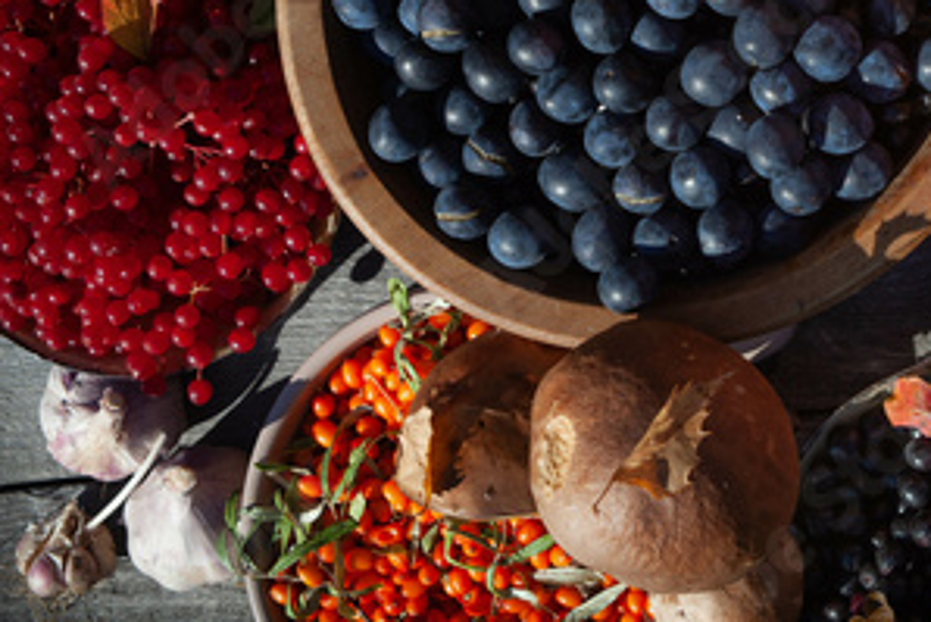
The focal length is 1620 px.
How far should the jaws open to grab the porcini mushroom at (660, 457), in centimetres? 6.8 centimetres
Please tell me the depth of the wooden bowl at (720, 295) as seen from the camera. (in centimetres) 41.6 centimetres
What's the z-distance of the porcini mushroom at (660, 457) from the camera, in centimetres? 38.8 centimetres
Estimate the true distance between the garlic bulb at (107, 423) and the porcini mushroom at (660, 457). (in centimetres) 20.5 centimetres
